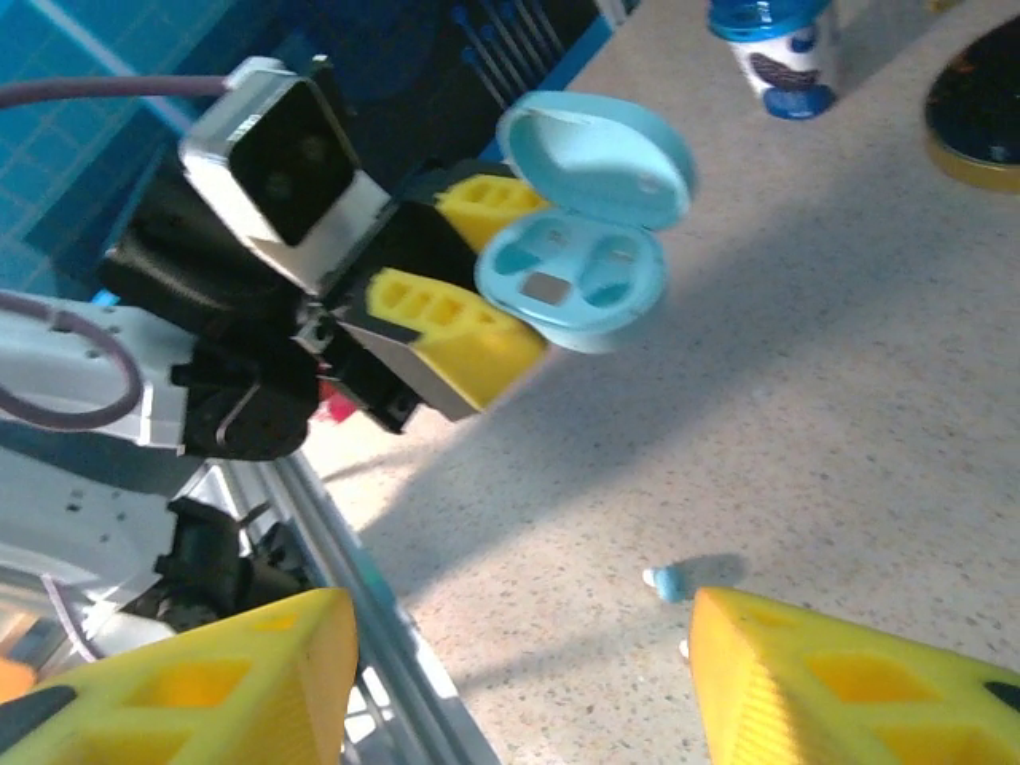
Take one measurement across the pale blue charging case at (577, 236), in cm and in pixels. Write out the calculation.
Actual size ≈ 6.5 cm
Endpoints: (553, 342), (610, 97)
Apparent size = √((610 - 553)² + (342 - 97)²) = 252 px
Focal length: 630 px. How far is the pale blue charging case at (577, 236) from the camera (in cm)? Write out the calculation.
Depth = focal length × actual size / apparent size = 630 × 6.5 / 252 = 16.2 cm
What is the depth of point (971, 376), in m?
0.341
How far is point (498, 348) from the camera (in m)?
0.185
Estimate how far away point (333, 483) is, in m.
0.611
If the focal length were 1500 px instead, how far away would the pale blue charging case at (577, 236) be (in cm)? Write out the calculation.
Depth = focal length × actual size / apparent size = 1500 × 6.5 / 252 = 38.7 cm
